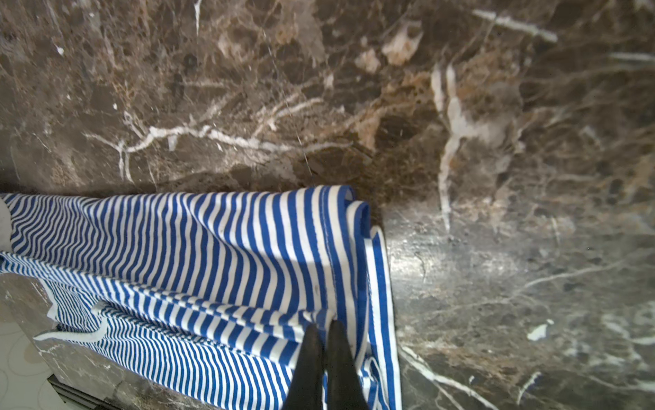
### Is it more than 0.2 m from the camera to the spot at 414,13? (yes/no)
No.

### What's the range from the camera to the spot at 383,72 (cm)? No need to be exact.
10 cm from the camera.

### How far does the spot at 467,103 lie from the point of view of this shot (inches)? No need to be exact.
Around 4 in.

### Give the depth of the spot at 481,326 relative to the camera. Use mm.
Maybe 131 mm.

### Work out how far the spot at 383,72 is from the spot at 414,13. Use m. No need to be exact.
I get 0.02 m.

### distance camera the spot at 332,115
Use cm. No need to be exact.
It's 12 cm away.

